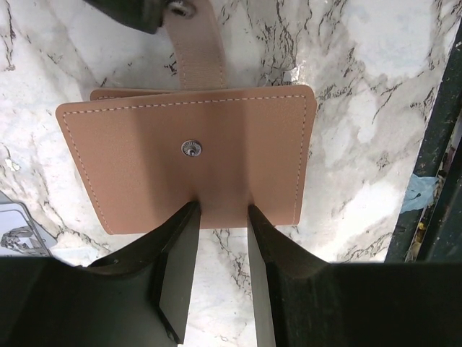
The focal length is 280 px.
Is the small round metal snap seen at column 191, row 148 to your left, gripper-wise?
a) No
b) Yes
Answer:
b
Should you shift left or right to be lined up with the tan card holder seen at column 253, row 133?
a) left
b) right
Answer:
b
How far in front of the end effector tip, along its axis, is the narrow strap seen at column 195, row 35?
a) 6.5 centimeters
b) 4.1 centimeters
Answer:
b
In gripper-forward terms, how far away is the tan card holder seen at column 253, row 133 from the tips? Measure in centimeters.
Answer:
1.1 centimeters
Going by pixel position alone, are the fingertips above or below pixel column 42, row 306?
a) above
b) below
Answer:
a
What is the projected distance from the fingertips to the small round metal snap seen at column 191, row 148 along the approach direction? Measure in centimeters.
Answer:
0.8 centimeters
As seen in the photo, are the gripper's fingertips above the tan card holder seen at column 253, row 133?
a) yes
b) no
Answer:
b
